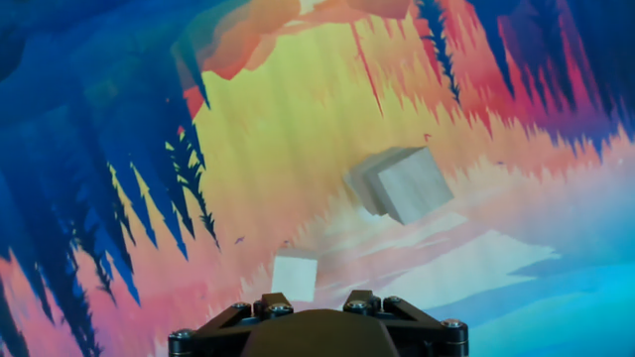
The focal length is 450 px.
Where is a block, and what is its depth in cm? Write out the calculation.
Position in the image: (296, 261)
Endpoints: (273, 272), (315, 277)
Span in pixels = √((315 - 273)² + (277 - 272)²) = 42 px
Physical span ≈ 3.0 cm
Depth = focal length × physical span / span in pixels = 450 × 3.0 / 42 = 32.1 cm
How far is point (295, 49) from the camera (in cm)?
33.2
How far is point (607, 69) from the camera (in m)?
0.353
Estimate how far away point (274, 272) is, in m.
0.314
